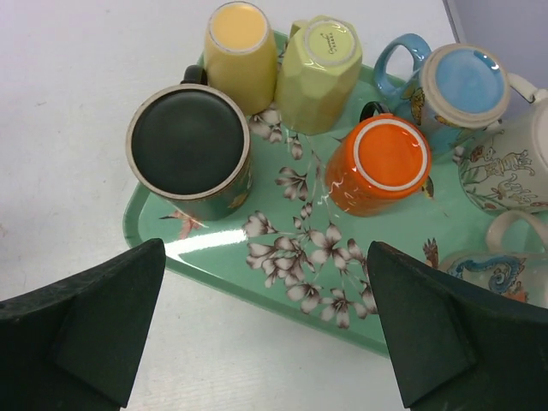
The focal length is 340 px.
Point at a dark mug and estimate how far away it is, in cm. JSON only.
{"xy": [187, 141], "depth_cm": 27.7}
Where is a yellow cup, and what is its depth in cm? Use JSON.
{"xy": [241, 53], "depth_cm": 30.3}
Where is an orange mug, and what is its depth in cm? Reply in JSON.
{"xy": [379, 164], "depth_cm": 30.7}
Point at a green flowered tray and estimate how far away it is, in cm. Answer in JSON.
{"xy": [286, 254], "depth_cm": 37.2}
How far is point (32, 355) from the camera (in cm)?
6.6
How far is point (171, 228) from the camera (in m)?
0.372
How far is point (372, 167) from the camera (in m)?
0.306
